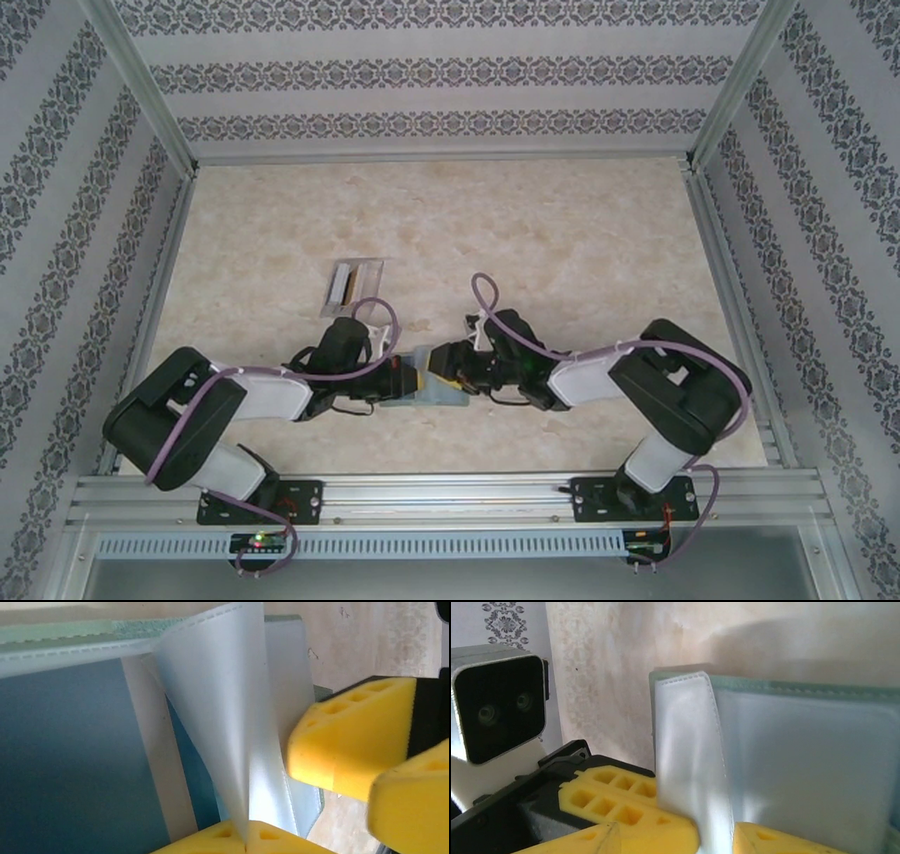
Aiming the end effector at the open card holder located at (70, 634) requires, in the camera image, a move up.
